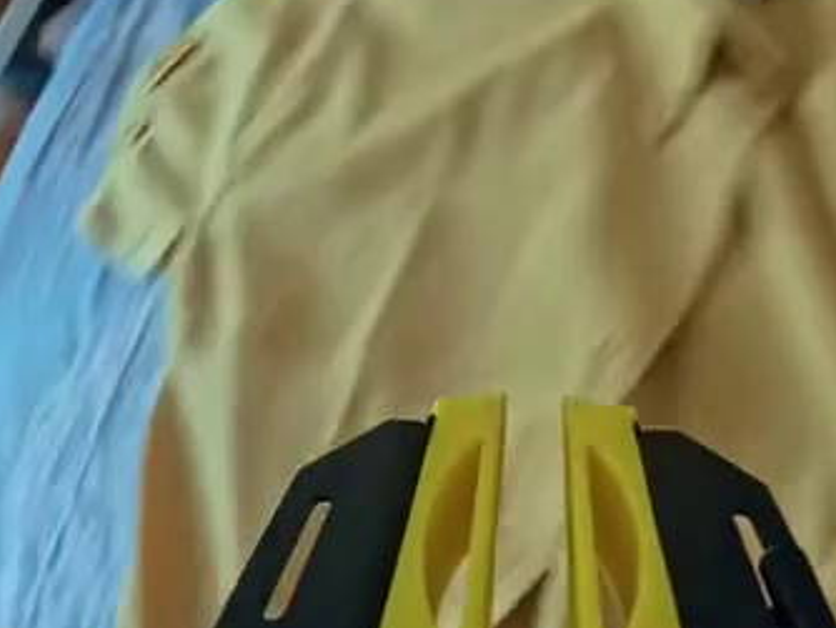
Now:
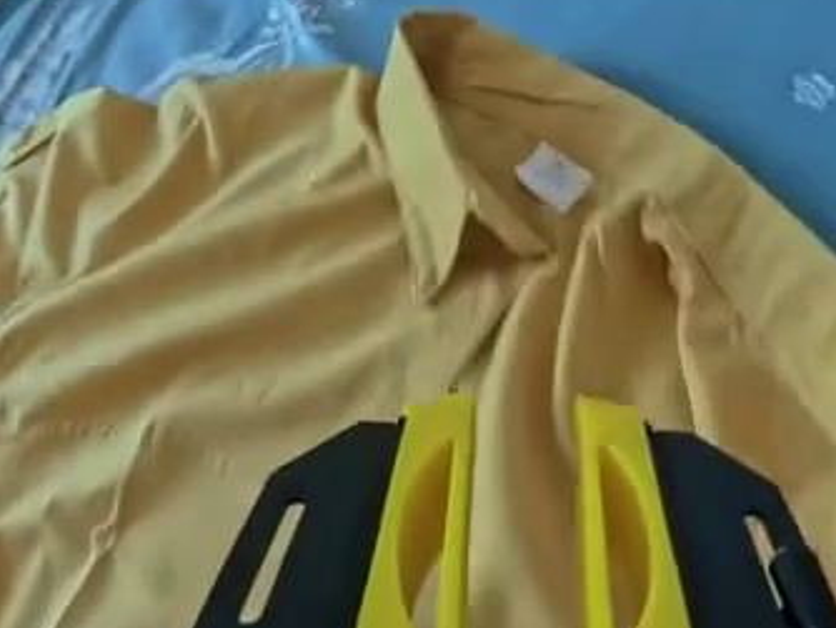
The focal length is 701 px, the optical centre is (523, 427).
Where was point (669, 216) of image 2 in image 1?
out of view
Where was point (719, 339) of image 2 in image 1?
out of view
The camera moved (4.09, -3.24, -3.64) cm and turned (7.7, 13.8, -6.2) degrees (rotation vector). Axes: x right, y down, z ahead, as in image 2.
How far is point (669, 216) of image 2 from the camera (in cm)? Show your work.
Same point in image 1: out of view, so can't triangulate
Depth ≈ 32.8 cm
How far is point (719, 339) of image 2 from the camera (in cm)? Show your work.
Same point in image 1: out of view, so can't triangulate
Depth ≈ 30.7 cm
